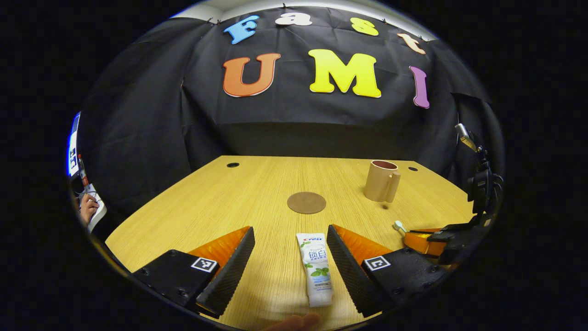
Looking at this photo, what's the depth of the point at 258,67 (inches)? Its depth is about 20.0in.
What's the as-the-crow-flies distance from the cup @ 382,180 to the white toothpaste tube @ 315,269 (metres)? approx 0.254m
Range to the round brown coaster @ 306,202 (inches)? Approximately 12.6in.
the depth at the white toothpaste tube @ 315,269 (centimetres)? It's roughly 14.9cm from the lens.
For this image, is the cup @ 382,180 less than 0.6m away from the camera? yes
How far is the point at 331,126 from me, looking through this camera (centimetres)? Roughly 59.7cm.
